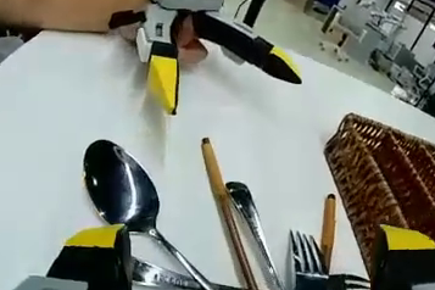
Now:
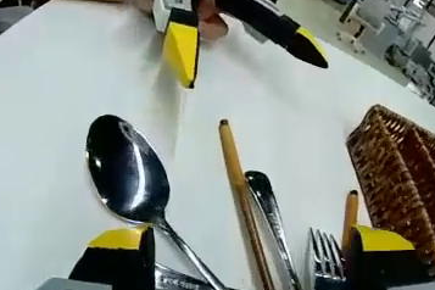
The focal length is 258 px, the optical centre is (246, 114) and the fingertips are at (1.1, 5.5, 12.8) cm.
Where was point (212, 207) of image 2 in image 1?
[197, 216]
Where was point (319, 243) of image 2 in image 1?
[299, 242]
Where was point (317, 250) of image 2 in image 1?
[296, 249]
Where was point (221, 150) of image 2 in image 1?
[203, 165]
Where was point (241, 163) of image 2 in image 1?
[223, 176]
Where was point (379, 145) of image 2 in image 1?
[354, 151]
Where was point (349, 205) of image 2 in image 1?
[327, 208]
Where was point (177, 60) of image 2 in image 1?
[159, 90]
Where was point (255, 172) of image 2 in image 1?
[235, 183]
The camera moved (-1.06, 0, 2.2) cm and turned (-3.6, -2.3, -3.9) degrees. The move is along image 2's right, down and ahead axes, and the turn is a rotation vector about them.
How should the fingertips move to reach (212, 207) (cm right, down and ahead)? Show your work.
Same point in image 1: (197, 216)
Lens distortion: too large to triangulate
Estimated depth ≈ 16.0 cm
Right of the camera ≈ -2.2 cm
Down from the camera ≈ 6.1 cm
Offset = (right, down, depth) - fingertips = (-2.2, 6.1, 16.0) - (1.1, 5.5, 12.8) = (-3.3, 0.6, 3.2) cm
If I closed now, would that point be between the fingertips? no
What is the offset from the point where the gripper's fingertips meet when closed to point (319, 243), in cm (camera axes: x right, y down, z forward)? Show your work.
Same point in image 1: (299, 242)
Lens distortion: too large to triangulate
Estimated depth ≈ 16.0 cm
Right of the camera ≈ 5.1 cm
Down from the camera ≈ 9.0 cm
Offset = (right, down, depth) - fingertips = (5.1, 9.0, 16.0) - (1.1, 5.5, 12.8) = (4.0, 3.5, 3.2) cm
If I closed now, would that point be between the fingertips? no
